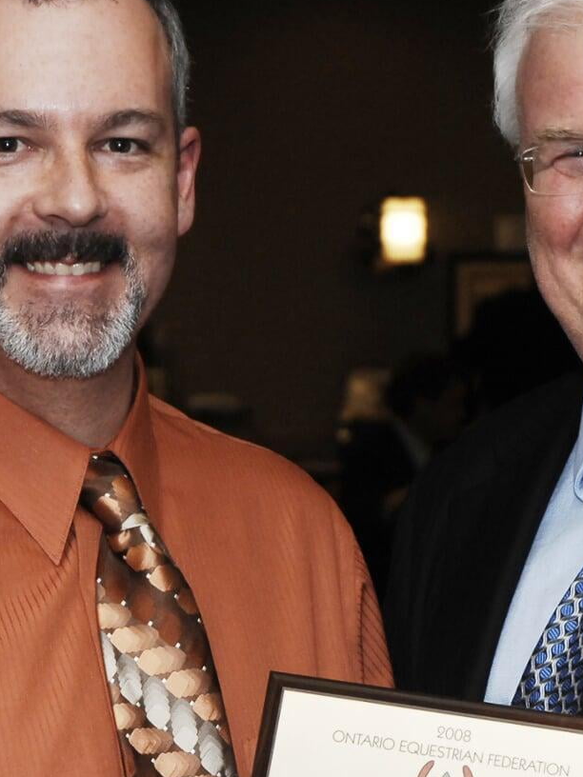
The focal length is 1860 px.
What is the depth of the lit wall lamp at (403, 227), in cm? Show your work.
Edge pixels: (403, 196), (403, 265)
True size ≈ 35.8 cm
Size in pixels = 265 - 196 = 69 px
Depth = focal length * true size / size in pixels = 1860 * 35.8 / 69 = 965.0 cm
